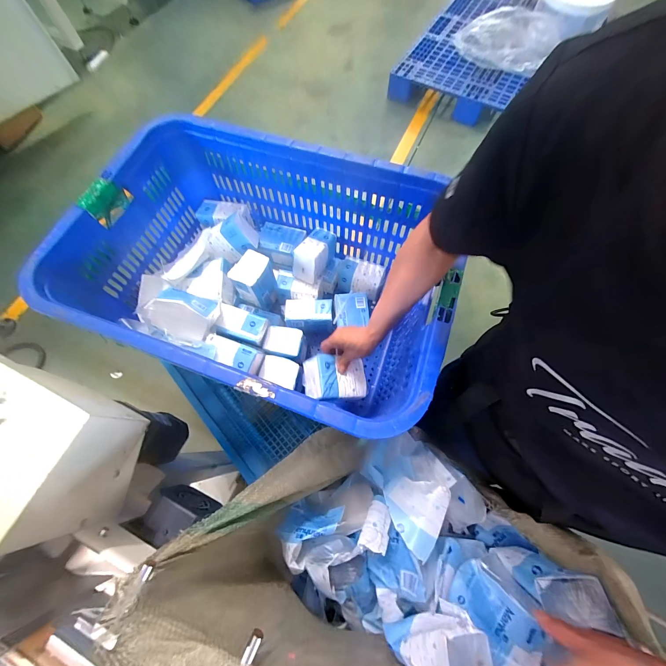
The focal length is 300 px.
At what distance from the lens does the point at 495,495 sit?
1.612ft

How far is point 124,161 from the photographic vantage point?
23.24 inches

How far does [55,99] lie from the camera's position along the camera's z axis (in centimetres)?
174.1

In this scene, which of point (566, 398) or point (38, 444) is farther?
point (38, 444)

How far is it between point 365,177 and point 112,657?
2.422 feet

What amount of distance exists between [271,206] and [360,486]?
2.281 ft

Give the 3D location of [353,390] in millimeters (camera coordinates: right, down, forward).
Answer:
(42, 120, 612)

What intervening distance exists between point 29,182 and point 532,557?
259.4 cm

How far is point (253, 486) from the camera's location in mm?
425

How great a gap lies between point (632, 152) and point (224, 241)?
2.357 feet

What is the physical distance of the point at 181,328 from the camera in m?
0.634

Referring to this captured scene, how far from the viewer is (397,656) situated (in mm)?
388

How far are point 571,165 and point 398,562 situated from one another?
1.821ft

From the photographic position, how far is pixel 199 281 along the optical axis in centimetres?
70.9

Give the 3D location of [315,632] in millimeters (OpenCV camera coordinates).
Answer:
(-23, 395, 390)

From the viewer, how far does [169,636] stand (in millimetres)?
276

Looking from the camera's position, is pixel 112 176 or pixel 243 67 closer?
pixel 112 176

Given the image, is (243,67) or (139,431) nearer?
(139,431)

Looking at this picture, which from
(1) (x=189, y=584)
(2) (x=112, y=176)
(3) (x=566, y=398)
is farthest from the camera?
(2) (x=112, y=176)

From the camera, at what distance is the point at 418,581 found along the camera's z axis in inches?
17.43

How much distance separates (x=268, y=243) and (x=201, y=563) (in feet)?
2.170

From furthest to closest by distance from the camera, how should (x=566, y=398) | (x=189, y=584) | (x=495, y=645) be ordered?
(x=495, y=645) > (x=189, y=584) > (x=566, y=398)

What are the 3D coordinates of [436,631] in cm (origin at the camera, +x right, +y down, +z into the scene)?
(12.8, 37.2, 36.7)
